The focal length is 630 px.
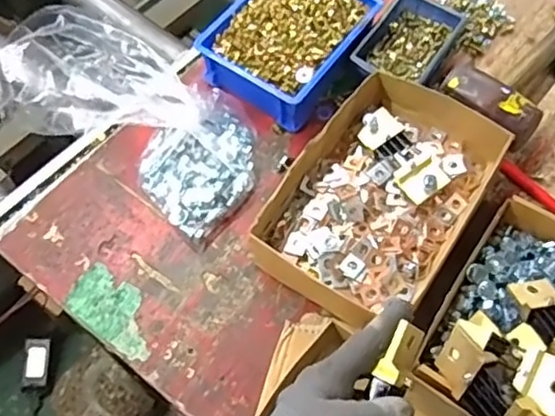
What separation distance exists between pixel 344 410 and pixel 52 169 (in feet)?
1.68

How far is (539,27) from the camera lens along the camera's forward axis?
819 mm

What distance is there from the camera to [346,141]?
0.73m

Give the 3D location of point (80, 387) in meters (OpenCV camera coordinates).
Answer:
(-0.382, 0.350, 1.288)

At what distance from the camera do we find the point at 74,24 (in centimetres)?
75.2

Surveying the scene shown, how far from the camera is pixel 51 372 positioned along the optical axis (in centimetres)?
139.6

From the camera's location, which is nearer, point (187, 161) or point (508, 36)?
point (187, 161)

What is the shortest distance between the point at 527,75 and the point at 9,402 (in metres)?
1.20

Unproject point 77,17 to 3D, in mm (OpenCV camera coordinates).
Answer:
(-233, -225, 755)

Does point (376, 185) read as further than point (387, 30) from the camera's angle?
No

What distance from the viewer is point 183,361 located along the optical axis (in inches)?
24.88

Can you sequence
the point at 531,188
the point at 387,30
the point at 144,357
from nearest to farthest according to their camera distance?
the point at 144,357
the point at 531,188
the point at 387,30

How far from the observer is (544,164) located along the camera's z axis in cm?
72.4

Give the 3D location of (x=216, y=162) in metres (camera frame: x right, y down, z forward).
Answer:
(-0.067, -0.051, 0.707)

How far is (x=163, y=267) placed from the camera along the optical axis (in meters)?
0.68

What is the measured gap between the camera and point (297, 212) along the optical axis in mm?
679

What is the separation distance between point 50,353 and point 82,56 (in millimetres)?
858

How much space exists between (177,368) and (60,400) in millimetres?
807

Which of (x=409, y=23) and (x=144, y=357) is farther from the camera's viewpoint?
(x=409, y=23)

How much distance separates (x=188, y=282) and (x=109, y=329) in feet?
0.29

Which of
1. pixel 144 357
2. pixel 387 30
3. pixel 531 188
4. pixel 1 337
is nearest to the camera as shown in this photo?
pixel 144 357

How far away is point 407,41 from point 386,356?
0.47 meters

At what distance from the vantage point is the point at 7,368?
4.509 ft
